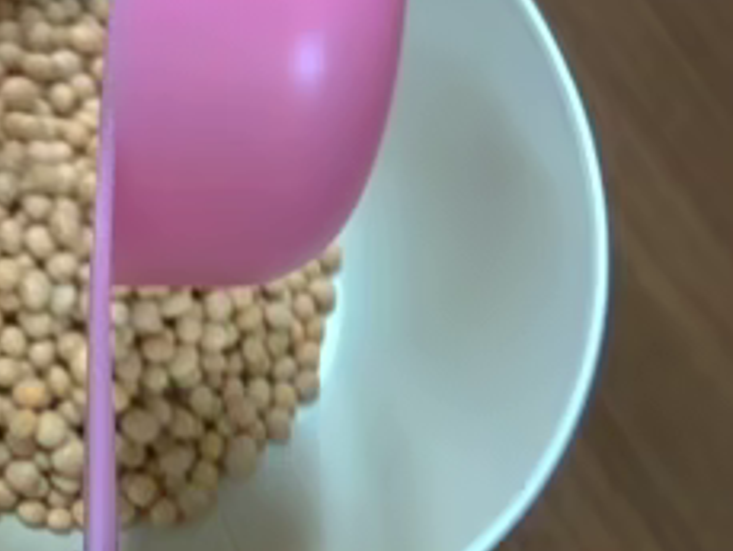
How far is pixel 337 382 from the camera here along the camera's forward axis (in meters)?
0.244

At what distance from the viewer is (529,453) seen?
0.651 ft

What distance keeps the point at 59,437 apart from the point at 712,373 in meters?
0.232

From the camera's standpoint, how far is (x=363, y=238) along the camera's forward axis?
10.06 inches

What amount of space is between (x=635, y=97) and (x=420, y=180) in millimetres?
163

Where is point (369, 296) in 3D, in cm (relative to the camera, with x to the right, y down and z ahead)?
(-0.1, 0.5, 25.0)

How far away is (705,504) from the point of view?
0.347 meters

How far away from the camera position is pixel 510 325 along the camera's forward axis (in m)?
0.219

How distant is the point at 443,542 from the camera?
189 millimetres

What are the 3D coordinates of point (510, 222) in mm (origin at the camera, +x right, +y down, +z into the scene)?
(28, -11, 225)

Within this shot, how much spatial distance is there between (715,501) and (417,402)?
15.7cm

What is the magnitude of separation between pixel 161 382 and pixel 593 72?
0.715ft

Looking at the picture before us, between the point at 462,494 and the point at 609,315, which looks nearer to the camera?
the point at 462,494

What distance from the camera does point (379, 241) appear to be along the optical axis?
253 mm

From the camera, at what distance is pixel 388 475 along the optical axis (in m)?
0.216

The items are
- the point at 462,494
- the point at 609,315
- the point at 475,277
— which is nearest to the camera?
the point at 462,494

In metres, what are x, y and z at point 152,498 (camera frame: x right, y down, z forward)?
(-0.045, 0.046, 0.214)

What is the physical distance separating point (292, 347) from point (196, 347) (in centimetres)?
2.9

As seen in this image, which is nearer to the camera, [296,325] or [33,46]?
[33,46]

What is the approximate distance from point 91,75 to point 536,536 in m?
0.183

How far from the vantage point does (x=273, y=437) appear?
0.772ft

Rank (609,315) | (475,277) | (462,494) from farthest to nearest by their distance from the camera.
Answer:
(609,315) → (475,277) → (462,494)
